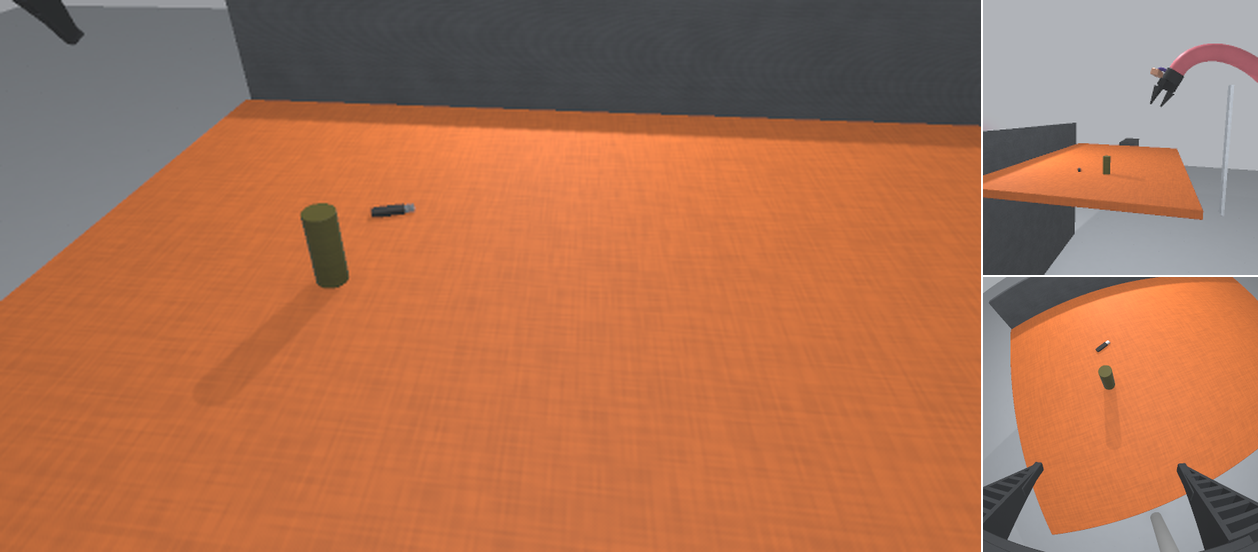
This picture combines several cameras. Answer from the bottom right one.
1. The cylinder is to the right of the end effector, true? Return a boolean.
False
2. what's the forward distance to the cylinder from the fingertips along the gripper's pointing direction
29.4 cm.
